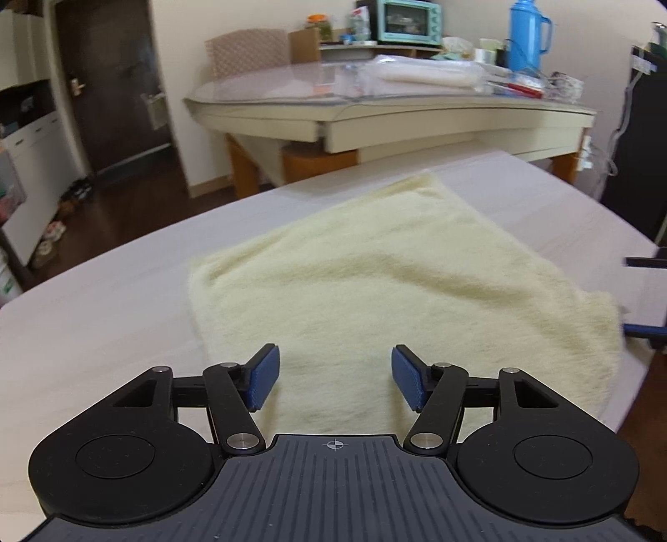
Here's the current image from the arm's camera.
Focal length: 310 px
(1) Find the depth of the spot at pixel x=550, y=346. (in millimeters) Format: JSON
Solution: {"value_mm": 171}
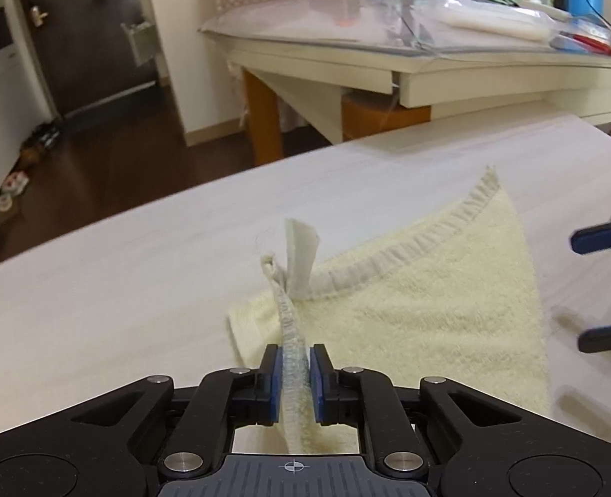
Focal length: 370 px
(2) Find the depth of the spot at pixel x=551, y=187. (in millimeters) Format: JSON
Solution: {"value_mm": 296}
